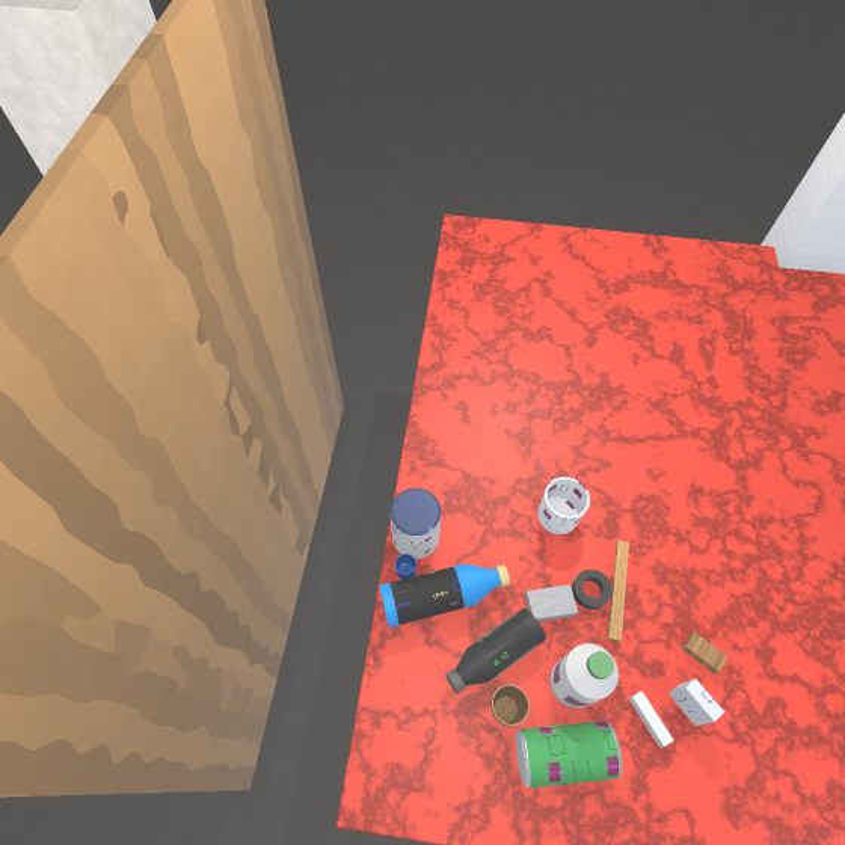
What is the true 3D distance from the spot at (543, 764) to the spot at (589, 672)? 13 centimeters
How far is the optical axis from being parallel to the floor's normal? 31°
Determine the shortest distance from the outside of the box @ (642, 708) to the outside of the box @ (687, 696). 4 centimeters
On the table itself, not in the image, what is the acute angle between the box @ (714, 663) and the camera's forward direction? 50°
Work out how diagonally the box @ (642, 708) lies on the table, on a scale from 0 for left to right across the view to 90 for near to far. 63°
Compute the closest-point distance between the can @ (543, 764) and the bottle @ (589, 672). 2 centimeters
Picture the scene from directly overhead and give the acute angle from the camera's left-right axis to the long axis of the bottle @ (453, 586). 15°
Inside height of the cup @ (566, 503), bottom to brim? 7 centimeters
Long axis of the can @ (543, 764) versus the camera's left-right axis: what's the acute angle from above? 5°
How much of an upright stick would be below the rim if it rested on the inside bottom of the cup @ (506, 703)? 5 centimeters
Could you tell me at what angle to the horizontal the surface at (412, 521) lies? 0°
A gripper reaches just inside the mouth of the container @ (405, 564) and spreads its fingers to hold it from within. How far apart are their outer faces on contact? 3 centimeters
